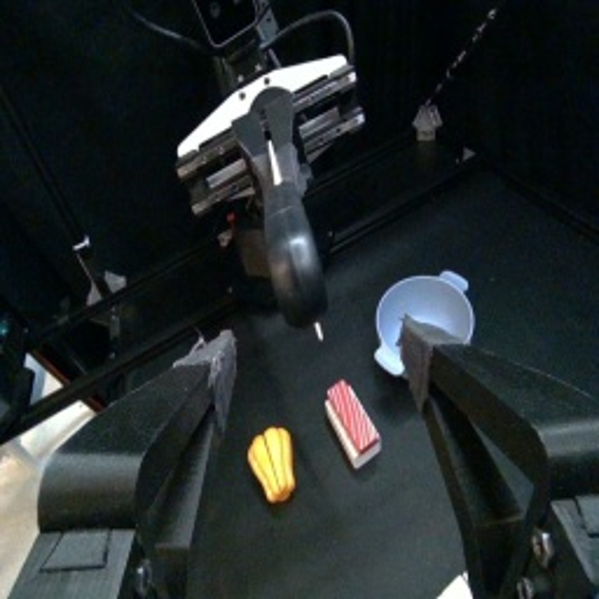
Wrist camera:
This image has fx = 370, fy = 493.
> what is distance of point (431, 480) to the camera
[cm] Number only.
46.5
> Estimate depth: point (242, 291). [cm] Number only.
76.2
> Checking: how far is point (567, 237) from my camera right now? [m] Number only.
0.647
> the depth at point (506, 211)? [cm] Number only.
73.8
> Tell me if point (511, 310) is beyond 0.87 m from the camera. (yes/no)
No
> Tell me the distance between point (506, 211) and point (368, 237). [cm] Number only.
27.8
